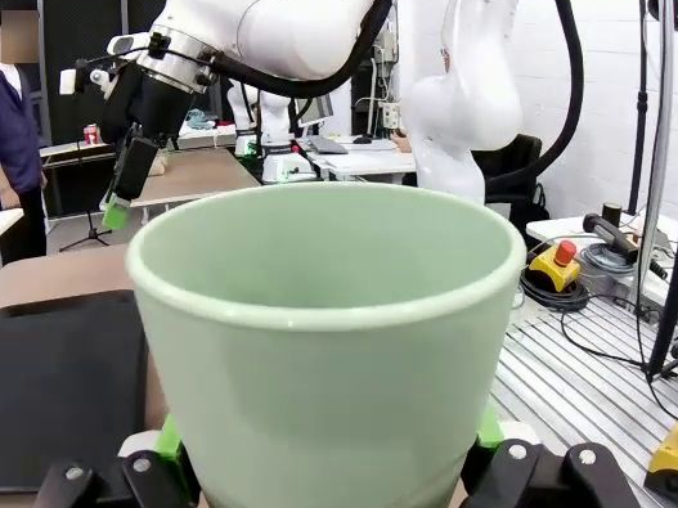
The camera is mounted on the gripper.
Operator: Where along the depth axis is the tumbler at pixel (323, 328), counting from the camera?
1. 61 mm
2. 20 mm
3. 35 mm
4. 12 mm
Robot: 1
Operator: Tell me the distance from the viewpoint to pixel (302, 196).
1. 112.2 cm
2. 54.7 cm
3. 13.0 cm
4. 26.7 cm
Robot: 3
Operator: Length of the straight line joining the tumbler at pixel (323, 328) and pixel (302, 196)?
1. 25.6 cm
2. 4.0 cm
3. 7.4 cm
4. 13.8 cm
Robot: 3
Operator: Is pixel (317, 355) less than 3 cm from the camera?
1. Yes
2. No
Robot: 2
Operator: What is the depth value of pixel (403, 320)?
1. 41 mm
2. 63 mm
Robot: 2
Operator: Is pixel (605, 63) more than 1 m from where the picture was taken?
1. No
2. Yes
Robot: 2
